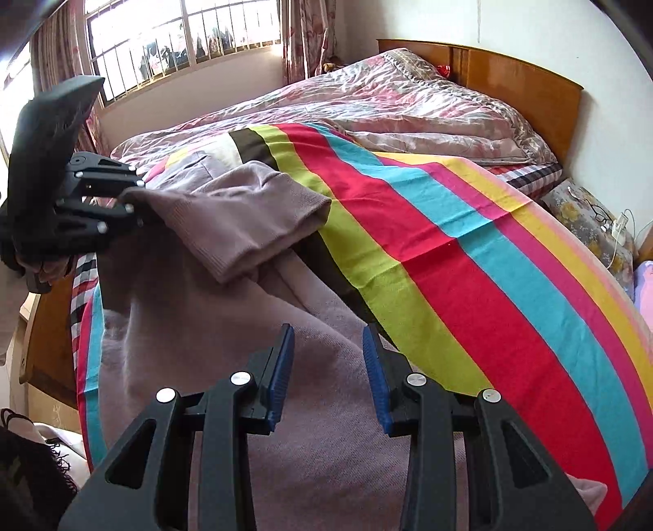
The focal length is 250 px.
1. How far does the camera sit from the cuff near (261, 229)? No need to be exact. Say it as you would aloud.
Nineteen centimetres
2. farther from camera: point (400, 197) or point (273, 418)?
Point (400, 197)
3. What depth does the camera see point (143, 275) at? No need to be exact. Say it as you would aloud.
Seventeen centimetres
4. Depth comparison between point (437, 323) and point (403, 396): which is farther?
Point (437, 323)
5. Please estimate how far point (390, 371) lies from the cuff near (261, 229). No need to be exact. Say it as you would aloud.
Fourteen centimetres
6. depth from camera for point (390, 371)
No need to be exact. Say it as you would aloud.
Eight centimetres
